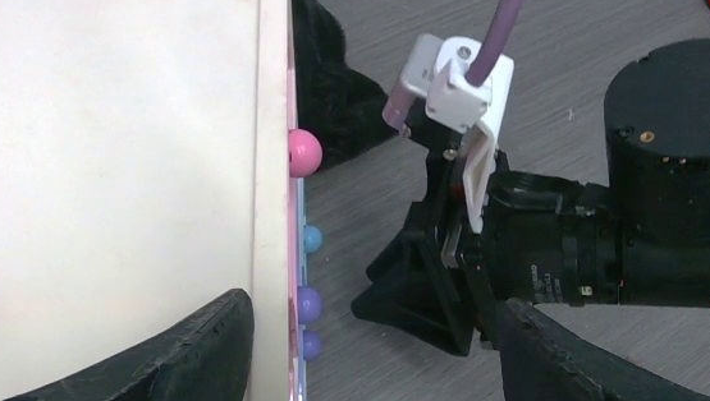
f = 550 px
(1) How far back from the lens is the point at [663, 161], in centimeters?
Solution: Roughly 17.5 centimeters.
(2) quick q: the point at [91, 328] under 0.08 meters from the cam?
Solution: No.
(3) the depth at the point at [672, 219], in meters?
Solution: Roughly 0.194 meters.
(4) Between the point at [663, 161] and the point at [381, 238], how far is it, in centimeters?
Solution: Roughly 26.5 centimeters.
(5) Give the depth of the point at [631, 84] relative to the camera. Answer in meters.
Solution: Roughly 0.190 meters.
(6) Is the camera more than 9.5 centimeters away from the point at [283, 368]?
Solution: Yes.
